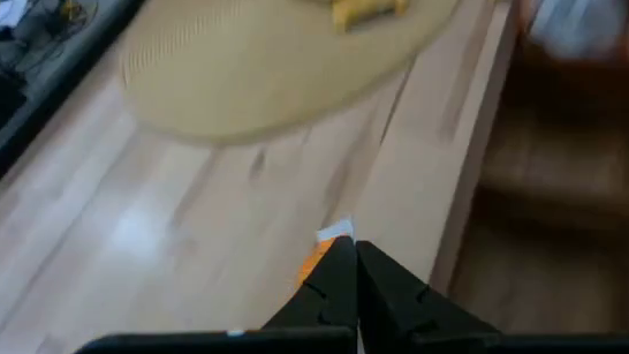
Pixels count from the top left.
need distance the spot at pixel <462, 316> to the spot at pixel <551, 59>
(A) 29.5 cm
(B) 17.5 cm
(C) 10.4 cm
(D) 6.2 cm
B
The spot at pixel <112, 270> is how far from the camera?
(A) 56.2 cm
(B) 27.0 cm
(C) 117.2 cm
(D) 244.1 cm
B
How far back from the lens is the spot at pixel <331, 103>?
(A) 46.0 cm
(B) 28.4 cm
B
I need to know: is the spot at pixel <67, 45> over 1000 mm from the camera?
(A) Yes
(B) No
A
